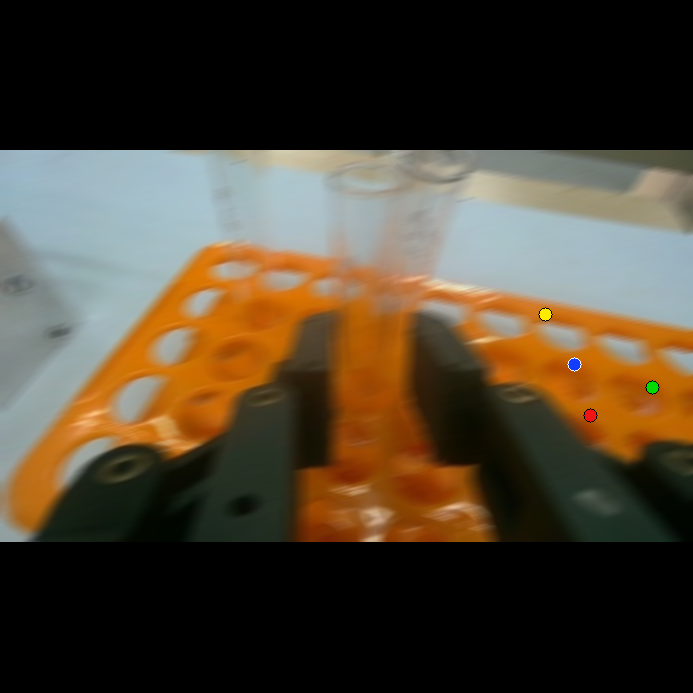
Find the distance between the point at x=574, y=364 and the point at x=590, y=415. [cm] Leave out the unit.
2.0

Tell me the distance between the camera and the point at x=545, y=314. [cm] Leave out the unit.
14.3

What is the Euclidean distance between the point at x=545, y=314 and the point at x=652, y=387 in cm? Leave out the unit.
4.3

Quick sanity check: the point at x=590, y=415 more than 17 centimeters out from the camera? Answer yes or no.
No.

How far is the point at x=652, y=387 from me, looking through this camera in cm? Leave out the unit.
12.3

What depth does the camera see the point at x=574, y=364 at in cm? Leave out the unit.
12.7

